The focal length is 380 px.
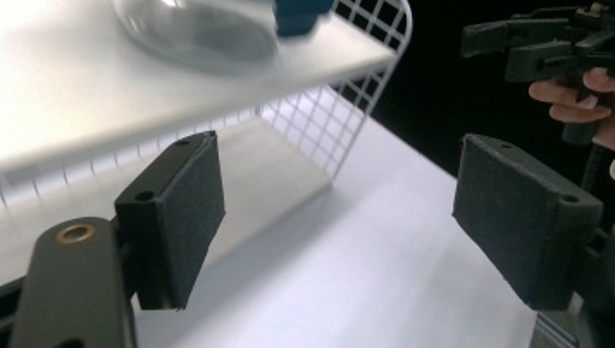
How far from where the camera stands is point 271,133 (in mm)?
533

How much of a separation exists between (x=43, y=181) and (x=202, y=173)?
1.137ft

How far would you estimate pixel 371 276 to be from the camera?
42.6 cm

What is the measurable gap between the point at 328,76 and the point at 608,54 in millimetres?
195

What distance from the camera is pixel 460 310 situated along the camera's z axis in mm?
431

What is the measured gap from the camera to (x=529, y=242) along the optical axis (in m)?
0.080

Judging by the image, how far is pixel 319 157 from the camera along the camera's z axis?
21.78 inches

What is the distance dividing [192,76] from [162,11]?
0.041 meters

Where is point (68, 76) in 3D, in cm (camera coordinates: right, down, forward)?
(-12.4, -5.0, 19.4)

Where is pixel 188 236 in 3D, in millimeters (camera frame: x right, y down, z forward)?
(-28, 15, 88)

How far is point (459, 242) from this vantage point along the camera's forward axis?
51.8cm

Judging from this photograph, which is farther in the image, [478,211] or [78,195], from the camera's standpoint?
[78,195]

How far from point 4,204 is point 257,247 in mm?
231

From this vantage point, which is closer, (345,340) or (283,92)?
(283,92)

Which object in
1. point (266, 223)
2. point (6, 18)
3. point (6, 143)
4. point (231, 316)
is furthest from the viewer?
point (266, 223)

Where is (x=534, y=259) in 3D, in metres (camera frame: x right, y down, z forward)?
(0.049, 0.018, 0.079)

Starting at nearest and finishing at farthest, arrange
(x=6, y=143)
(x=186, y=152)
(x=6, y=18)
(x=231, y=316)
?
1. (x=186, y=152)
2. (x=6, y=143)
3. (x=6, y=18)
4. (x=231, y=316)

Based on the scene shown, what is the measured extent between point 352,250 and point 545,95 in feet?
0.839

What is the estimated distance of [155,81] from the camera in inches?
8.42

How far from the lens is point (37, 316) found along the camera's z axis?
54 millimetres

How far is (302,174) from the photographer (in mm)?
491

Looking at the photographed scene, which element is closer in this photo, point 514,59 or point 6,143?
point 6,143

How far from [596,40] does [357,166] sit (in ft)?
1.144
